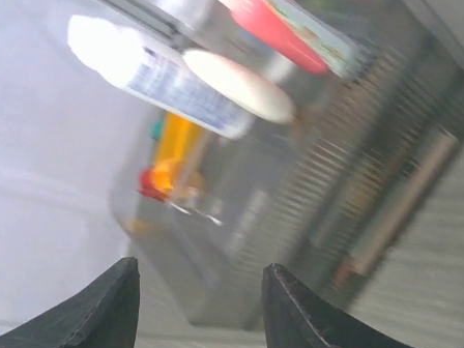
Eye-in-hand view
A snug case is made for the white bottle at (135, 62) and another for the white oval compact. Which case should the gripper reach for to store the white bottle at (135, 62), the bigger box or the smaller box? The bigger box
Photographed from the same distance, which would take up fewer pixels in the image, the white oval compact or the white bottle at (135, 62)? The white oval compact
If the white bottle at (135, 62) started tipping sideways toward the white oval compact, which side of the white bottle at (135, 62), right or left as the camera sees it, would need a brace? Right
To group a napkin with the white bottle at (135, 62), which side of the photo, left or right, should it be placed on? Left
